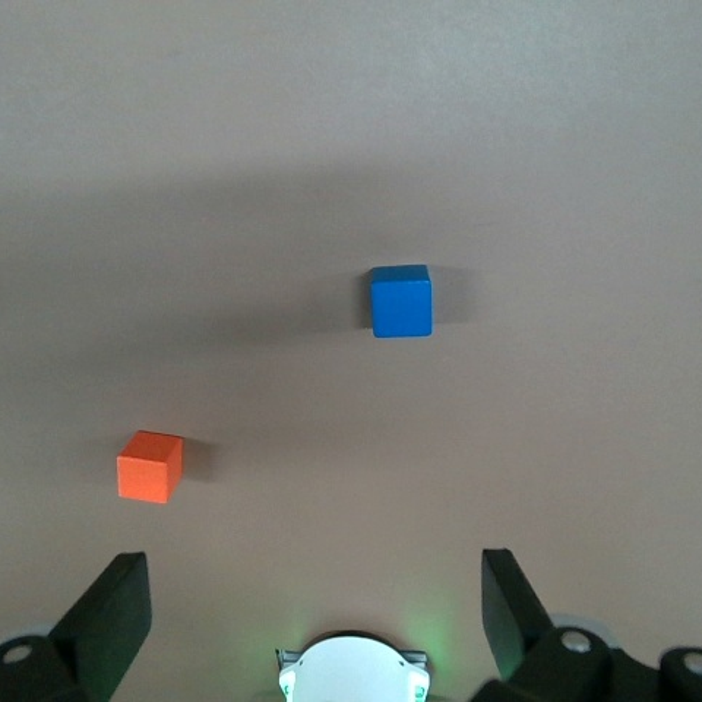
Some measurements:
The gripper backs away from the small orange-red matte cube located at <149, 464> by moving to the right.
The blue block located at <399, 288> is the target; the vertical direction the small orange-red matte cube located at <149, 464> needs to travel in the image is up.
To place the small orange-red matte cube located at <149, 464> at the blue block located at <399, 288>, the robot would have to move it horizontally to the right in the image.
